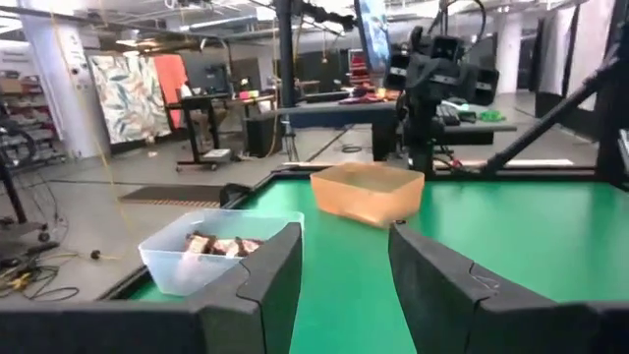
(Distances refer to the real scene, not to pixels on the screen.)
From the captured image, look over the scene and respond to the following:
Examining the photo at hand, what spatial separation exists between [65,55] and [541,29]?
7388mm

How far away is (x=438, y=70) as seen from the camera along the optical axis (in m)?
0.54

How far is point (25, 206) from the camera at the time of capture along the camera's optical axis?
10.663 ft

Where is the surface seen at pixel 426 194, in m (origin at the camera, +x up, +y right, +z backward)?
(-0.028, 0.219, -0.640)

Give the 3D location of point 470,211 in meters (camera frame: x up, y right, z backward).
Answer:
(-0.055, 0.265, -0.549)

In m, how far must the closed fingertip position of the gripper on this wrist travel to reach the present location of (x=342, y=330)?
0.25

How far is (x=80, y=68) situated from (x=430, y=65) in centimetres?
584.9

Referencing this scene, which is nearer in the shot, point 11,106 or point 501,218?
point 501,218

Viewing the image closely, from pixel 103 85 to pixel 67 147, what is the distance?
1.10m

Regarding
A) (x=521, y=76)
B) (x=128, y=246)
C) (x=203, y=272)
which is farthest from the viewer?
(x=521, y=76)

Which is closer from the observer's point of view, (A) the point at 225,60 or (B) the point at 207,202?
(B) the point at 207,202

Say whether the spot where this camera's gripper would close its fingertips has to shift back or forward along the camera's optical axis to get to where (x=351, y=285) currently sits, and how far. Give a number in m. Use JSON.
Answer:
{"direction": "forward", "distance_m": 0.276}

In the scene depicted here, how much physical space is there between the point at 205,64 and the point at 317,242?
4.15 m

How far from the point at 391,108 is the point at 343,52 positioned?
423.2 centimetres

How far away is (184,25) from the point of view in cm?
539.4

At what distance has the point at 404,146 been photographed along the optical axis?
0.72 m

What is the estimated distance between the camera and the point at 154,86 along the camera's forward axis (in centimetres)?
535.4

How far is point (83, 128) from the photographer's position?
486.8cm

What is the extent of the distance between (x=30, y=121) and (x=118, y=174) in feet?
5.28

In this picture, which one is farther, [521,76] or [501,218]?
[521,76]

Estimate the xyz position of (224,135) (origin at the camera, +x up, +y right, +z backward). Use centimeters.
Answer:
(73.7, -152.2, -522.3)

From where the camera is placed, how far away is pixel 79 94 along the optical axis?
4.59 meters

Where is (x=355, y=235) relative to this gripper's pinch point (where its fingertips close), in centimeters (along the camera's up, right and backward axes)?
(-6.8, 5.0, -39.4)

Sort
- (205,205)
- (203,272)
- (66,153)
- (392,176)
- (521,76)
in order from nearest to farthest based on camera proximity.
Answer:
(203,272) < (392,176) < (205,205) < (66,153) < (521,76)

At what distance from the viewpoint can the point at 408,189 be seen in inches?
20.44

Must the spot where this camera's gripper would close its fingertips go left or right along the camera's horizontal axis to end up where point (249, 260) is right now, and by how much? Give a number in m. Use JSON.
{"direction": "left", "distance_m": 0.027}

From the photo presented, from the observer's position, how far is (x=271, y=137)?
4607 mm
